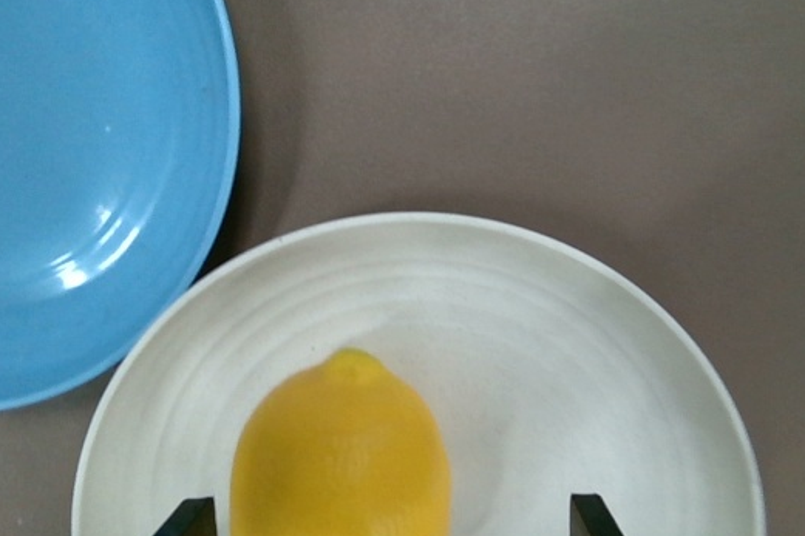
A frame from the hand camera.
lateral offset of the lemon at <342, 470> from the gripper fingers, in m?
0.015 meters left
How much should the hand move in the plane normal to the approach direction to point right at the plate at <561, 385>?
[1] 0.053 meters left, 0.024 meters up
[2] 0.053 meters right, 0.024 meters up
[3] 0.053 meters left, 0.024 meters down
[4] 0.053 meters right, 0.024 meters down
2
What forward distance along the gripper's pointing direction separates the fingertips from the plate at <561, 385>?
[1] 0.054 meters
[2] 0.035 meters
2
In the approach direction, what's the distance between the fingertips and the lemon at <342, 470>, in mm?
5 millimeters
